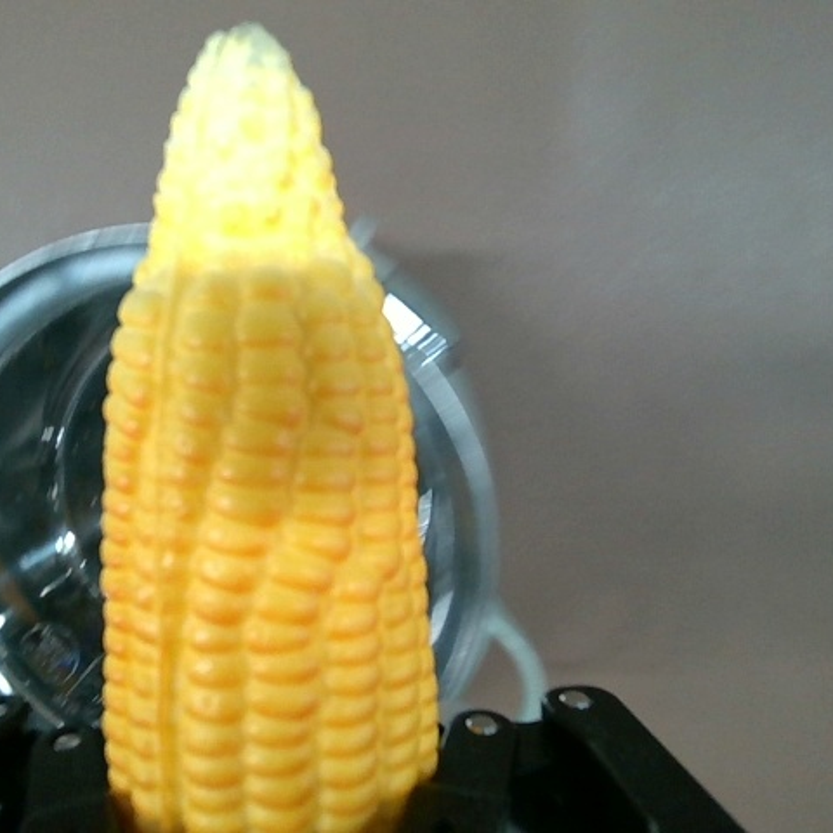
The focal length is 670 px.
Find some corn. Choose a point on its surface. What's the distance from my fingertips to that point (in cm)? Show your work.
Where the fingertips would meet: at (308, 663), depth: about 16.4 cm
Corn: at (269, 698), depth: about 8.2 cm
Forward = object depth - fingertip depth = 8.2 - 16.4 = -8.2 cm
Right of the fingertips: about 0.1 cm
Down from the fingertips: about -2.6 cm
Total distance = sqrt(forward^2 + right^2 + down^2) = sqrt((-8.2)^2 + 0.1^2 + (-2.6)^2) = 8.6 cm
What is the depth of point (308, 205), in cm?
9.0
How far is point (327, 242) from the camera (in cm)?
8.9
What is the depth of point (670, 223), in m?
0.331
